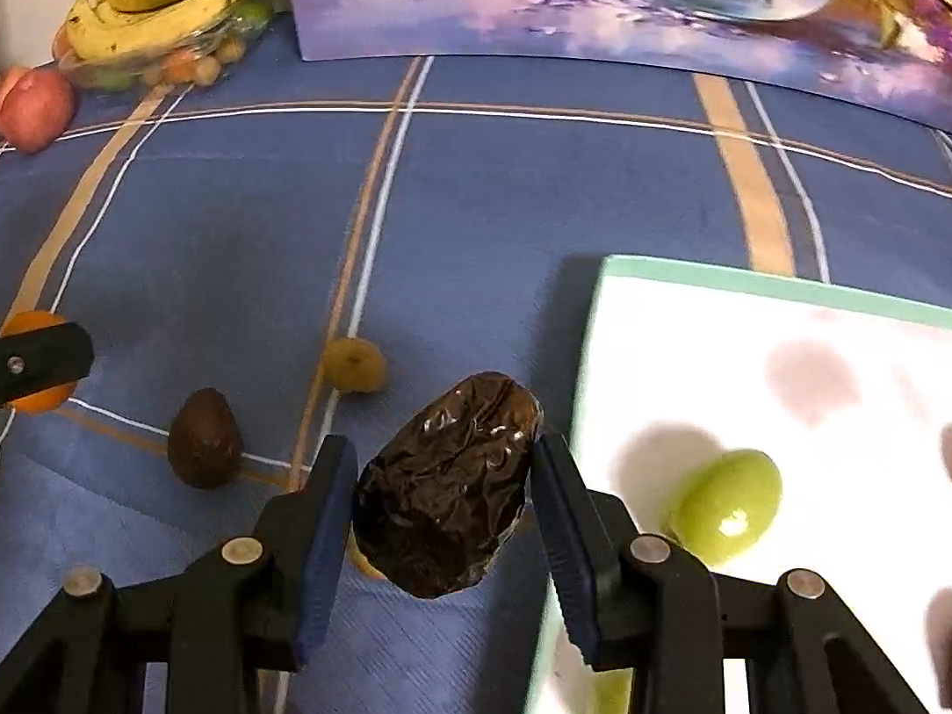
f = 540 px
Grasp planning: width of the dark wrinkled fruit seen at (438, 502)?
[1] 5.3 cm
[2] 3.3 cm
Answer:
[2] 3.3 cm
